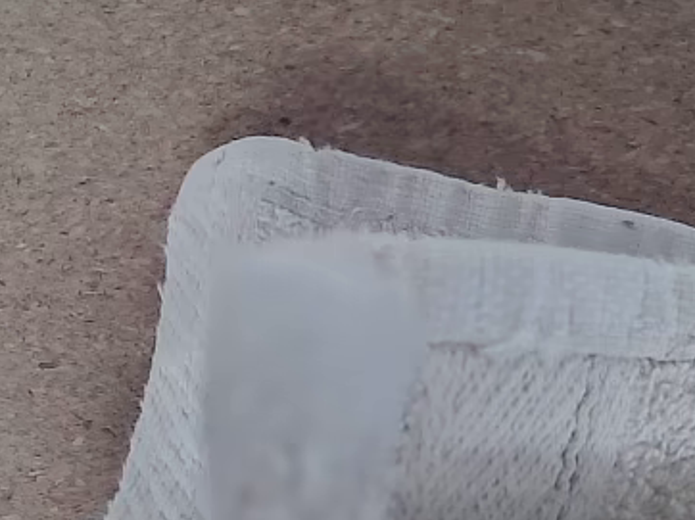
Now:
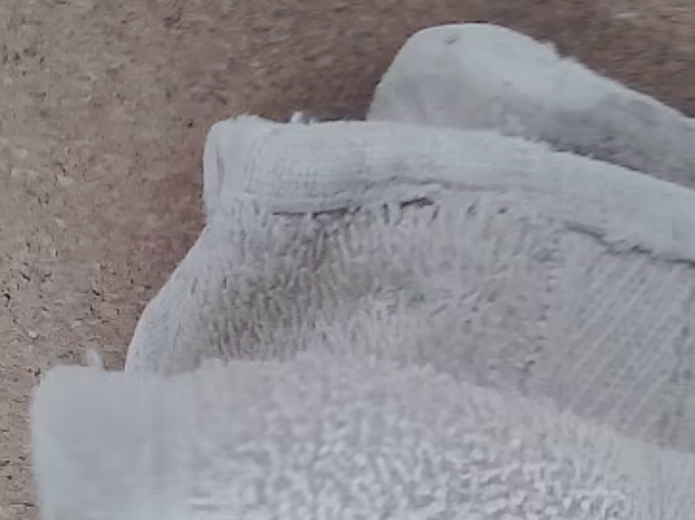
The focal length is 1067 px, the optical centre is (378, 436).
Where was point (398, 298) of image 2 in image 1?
moved
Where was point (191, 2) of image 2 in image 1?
out of view
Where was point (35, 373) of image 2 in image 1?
out of view
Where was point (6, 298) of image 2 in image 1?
out of view
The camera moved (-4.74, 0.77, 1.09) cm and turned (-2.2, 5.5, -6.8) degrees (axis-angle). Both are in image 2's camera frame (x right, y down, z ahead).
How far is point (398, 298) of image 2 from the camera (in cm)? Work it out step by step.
Same point in image 1: it moved, so can't triangulate
Depth by eye ≈ 12.8 cm
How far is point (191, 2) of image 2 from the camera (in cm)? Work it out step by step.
Same point in image 1: out of view, so can't triangulate
Depth by eye ≈ 12.8 cm
